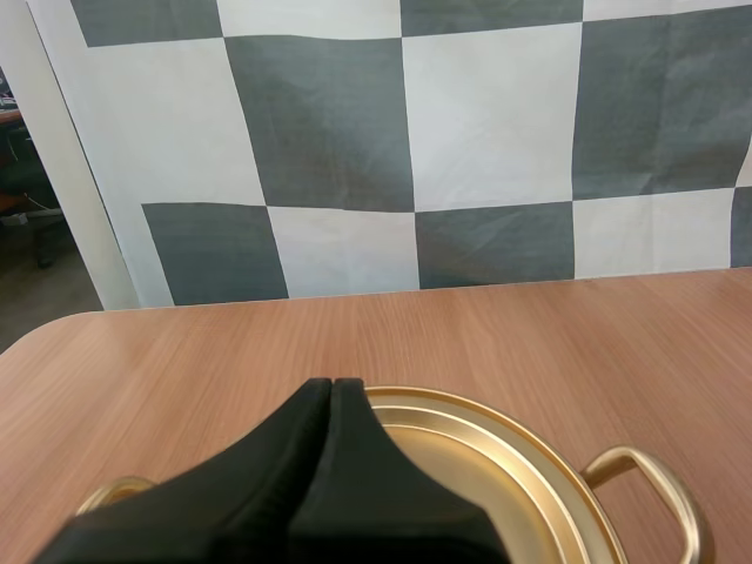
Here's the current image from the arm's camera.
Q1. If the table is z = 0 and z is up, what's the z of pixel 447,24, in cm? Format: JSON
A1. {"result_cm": 23.4}

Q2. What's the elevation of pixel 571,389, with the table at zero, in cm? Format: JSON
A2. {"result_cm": 0.0}

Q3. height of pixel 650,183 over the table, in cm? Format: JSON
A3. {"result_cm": 8.5}

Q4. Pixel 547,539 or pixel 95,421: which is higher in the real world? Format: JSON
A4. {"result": "pixel 547,539"}

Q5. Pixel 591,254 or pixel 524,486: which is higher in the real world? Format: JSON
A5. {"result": "pixel 524,486"}

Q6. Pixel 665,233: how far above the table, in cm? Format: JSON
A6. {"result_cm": 3.6}

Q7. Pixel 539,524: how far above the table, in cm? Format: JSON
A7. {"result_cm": 5.7}

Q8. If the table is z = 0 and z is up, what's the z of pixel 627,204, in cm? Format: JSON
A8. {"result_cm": 6.7}

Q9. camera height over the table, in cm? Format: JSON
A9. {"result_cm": 23.2}

